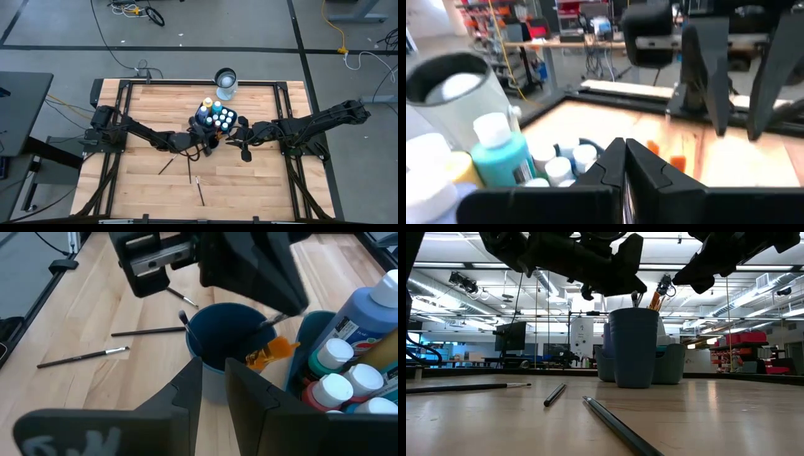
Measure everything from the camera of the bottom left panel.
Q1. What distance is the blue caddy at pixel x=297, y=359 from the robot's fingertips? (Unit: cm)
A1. 21.0 cm

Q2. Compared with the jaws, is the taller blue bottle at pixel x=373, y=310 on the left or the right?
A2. right

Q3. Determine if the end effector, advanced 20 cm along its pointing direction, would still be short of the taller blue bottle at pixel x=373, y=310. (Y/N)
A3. N

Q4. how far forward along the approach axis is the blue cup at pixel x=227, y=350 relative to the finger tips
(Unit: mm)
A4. 140 mm

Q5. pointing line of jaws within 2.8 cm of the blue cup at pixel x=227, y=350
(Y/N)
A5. N

